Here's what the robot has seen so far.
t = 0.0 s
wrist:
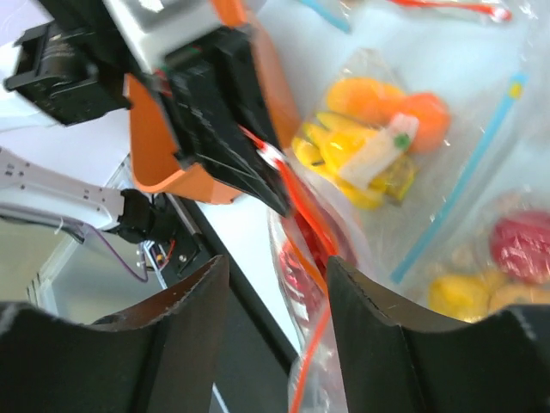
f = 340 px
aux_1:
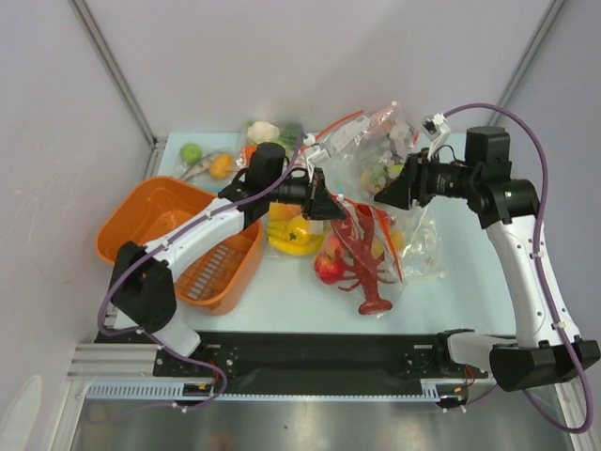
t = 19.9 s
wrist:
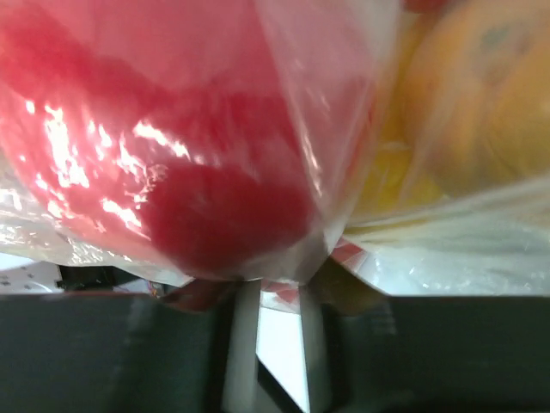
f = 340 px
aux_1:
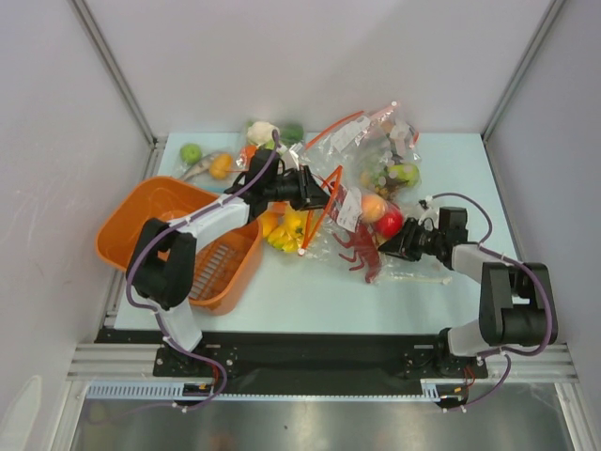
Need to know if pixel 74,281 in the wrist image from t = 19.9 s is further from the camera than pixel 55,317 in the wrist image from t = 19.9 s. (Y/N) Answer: Y
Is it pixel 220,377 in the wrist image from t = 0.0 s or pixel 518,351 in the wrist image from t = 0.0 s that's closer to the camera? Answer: Pixel 518,351 in the wrist image from t = 0.0 s
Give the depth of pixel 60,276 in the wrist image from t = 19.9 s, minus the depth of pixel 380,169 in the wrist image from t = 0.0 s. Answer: 24.3cm
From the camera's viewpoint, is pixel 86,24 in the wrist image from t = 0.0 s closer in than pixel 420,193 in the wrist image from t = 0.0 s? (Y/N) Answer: Y
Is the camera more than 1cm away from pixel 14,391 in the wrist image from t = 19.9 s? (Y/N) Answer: Y
